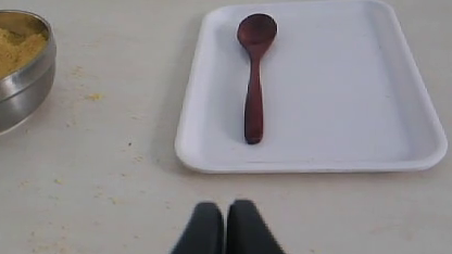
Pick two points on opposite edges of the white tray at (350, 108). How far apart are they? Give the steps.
Real size ≈ 19.7 cm
Opposite edges: (187, 88), (424, 84)
Apparent size = √((424 - 187)² + (88 - 84)²) = 237 px
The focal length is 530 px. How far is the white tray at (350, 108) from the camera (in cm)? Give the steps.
Distance from the camera = focal length × real size / apparent size = 530 × 19.7 / 237 = 44.1 cm
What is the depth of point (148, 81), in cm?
49.5
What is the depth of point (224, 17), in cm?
57.5
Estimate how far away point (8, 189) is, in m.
0.393
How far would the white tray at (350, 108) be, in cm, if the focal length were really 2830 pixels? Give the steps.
Distance from the camera = focal length × real size / apparent size = 2830 × 19.7 / 237 = 235.2 cm
